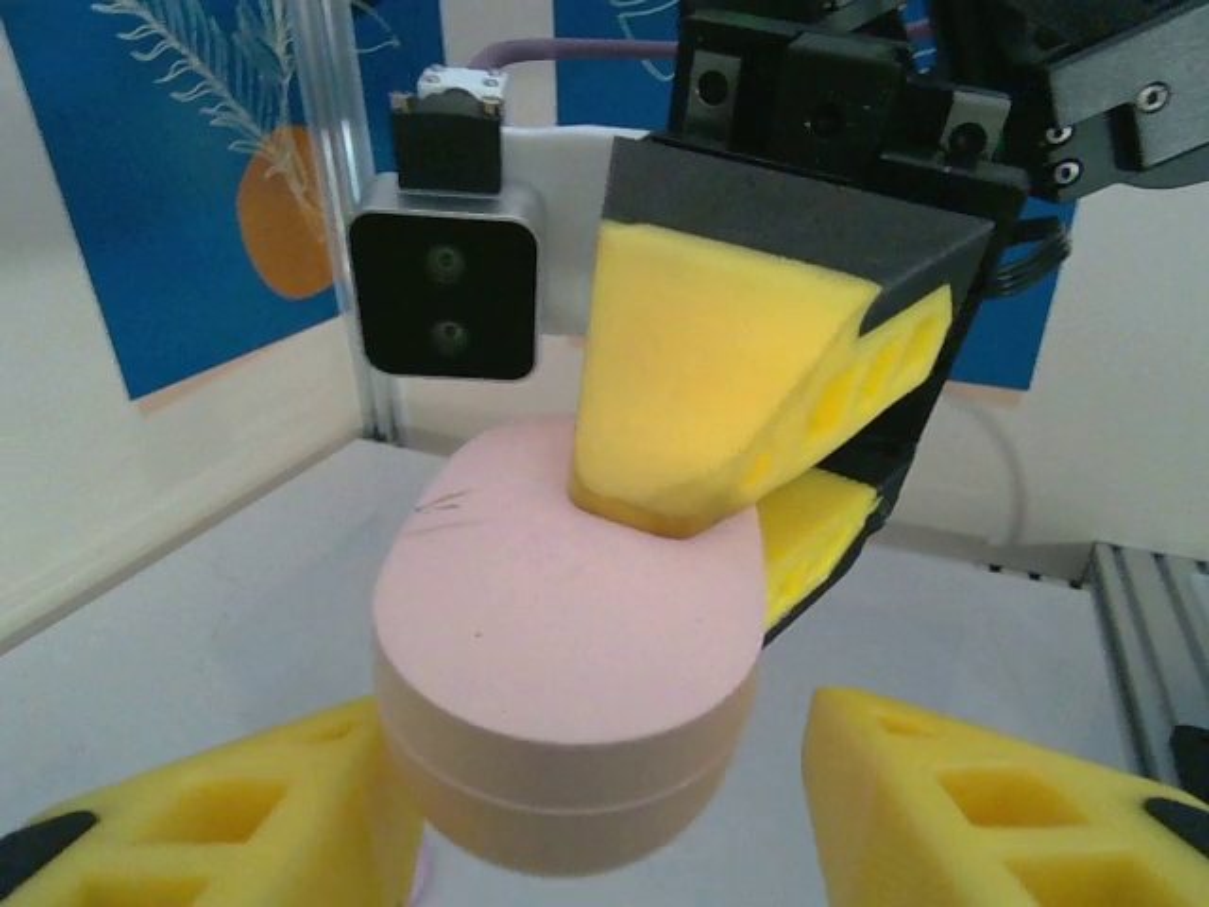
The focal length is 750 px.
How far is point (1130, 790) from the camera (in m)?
0.07
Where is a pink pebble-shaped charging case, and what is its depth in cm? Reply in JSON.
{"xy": [563, 675], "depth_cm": 6.3}
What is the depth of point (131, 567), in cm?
61.6
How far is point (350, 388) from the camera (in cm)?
83.6
